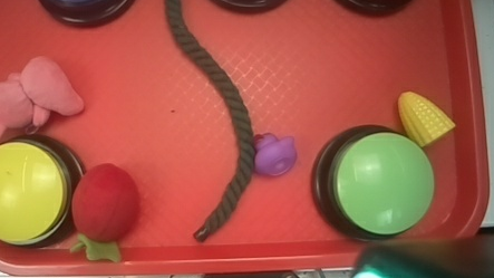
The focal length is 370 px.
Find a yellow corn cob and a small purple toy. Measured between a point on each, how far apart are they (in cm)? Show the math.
Yellow corn cob: pixel (424, 115), depth ≈ 25.9 cm
Small purple toy: pixel (273, 156), depth ≈ 26.0 cm
Difference in the image plane ≈ 11.3 cm
Depth difference = 26.0 - 25.9 = 0.1 cm
Straight-line distance = sqrt(difference in the image plane^2 + depth difference^2) = sqrt(11.3^2 + 0.1^2) = 11.3 cm
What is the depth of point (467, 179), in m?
0.266
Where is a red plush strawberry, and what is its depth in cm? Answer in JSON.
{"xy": [106, 204], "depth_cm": 24.1}
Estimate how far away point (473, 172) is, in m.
0.262
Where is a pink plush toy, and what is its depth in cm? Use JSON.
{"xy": [20, 98], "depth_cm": 25.0}
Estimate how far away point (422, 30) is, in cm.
27.9
